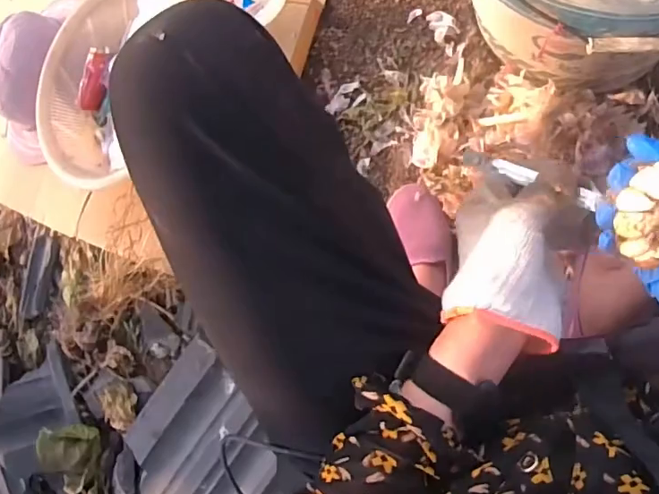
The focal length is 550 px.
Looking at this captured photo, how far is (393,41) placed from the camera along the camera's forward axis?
0.68m

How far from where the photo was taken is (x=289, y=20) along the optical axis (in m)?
0.69

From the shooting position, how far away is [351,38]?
2.293ft

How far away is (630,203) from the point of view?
276 millimetres

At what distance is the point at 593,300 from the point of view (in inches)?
20.39

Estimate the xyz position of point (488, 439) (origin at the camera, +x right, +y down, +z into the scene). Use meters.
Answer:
(0.097, 0.131, 0.344)

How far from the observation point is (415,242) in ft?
2.06

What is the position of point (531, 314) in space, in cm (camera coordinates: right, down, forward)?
(12.4, 4.4, 32.6)

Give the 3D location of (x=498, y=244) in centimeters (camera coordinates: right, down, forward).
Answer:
(10.4, -0.1, 32.9)

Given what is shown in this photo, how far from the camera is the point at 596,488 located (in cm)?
27.3

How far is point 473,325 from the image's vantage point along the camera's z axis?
0.34 m

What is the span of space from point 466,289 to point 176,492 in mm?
543

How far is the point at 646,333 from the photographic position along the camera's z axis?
33.1 cm
